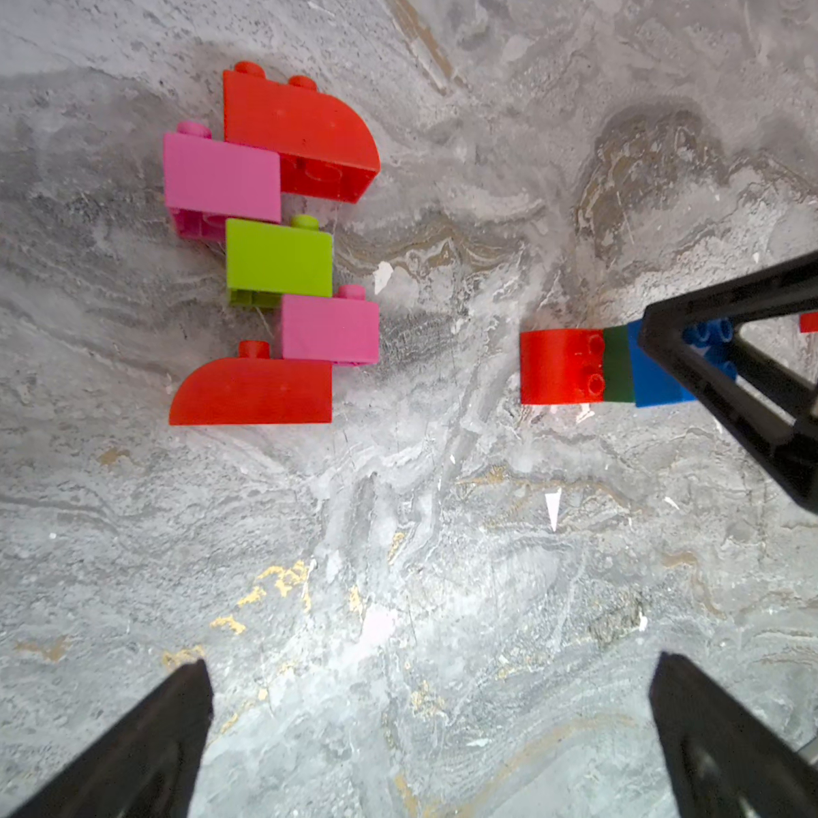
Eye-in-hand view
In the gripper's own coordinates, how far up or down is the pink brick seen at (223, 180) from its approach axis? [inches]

Up 3.4 inches

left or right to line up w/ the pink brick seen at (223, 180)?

Left

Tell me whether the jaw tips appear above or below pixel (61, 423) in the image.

Below

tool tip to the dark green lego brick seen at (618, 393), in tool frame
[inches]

Right 3.3 inches / up 0.2 inches / forward 4.9 inches

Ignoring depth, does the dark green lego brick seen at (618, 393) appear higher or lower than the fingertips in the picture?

Higher

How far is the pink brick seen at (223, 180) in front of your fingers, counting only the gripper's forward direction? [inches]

3.6 inches

